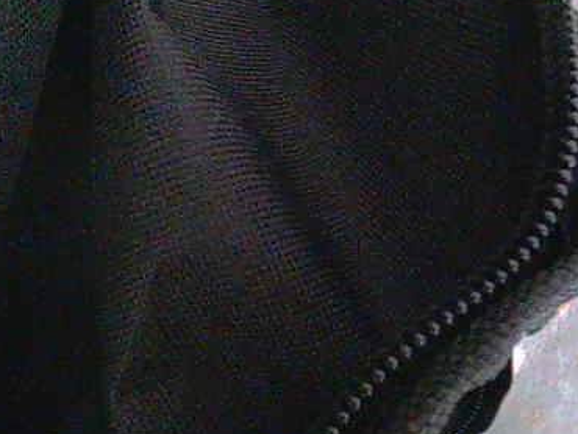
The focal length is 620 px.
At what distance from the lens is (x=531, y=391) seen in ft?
1.639

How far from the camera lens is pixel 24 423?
0.407 ft

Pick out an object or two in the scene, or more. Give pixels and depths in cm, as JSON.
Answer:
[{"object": "backpack", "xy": [121, 167], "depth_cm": 10.5}]

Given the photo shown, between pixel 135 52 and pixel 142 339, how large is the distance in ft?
0.164

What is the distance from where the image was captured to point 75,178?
119 mm

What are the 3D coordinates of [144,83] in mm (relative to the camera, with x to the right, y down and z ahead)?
(-25, -23, 106)

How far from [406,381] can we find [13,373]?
95 millimetres

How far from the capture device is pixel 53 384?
124mm

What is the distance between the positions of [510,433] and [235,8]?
0.453m

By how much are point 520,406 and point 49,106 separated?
46.9 cm

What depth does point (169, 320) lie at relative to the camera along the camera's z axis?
0.106 meters

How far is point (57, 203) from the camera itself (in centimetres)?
12.0

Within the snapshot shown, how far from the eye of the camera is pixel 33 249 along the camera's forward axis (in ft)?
0.398

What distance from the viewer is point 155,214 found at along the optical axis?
10.3cm

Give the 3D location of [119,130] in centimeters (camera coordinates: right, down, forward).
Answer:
(-2.9, -1.5, 10.6)
